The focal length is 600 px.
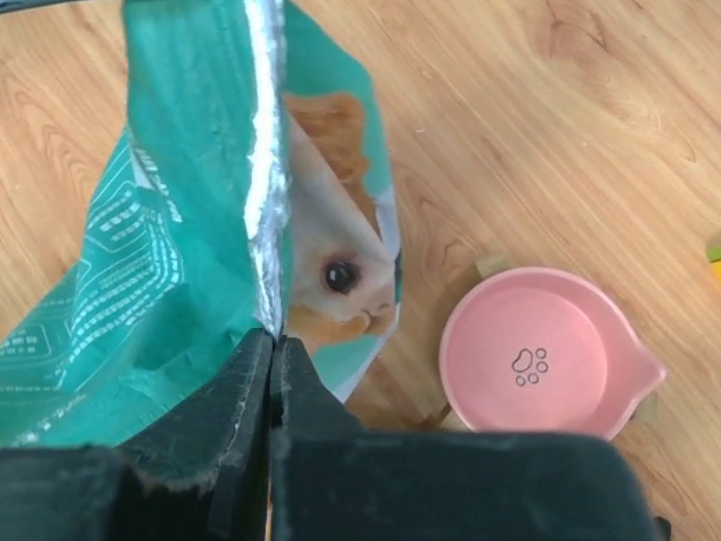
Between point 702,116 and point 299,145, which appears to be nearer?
point 299,145

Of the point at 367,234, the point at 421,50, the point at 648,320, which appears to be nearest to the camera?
the point at 367,234

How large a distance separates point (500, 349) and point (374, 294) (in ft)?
0.802

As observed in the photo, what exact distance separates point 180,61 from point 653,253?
1.376ft

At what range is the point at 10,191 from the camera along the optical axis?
0.470m

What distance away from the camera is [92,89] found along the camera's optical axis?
19.09 inches

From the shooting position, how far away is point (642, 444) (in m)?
0.443

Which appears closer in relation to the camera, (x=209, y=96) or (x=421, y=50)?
(x=209, y=96)

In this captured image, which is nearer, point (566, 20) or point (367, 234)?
point (367, 234)

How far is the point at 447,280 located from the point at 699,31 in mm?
280

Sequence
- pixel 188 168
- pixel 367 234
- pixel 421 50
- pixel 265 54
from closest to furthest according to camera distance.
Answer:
pixel 265 54 → pixel 188 168 → pixel 367 234 → pixel 421 50

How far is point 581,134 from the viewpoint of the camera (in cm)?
47.9

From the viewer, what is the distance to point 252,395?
3.91 inches

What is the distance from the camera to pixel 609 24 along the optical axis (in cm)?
49.4

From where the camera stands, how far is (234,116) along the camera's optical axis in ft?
0.455

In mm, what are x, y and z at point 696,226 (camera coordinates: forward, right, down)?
(468, 248, -33)

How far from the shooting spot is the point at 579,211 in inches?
18.47

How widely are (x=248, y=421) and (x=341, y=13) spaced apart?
1.546 ft

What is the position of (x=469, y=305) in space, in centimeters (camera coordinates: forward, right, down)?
(41.3, 7.3, 2.4)

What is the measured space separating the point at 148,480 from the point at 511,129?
47.6 cm

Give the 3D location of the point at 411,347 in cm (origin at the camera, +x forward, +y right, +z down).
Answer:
(45.2, 3.7, 5.8)

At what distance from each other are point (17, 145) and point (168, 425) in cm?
49.0

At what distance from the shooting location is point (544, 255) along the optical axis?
464 millimetres
